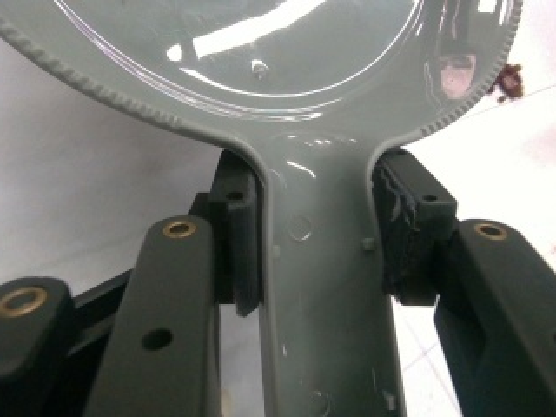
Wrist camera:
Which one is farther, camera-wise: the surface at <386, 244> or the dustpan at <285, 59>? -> dustpan at <285, 59>
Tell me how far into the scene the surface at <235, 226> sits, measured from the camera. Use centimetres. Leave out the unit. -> 8.0
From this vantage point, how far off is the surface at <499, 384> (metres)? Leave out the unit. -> 0.058
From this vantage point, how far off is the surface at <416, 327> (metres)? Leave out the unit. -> 0.160
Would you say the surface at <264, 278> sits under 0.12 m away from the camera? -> yes
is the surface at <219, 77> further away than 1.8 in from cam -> yes
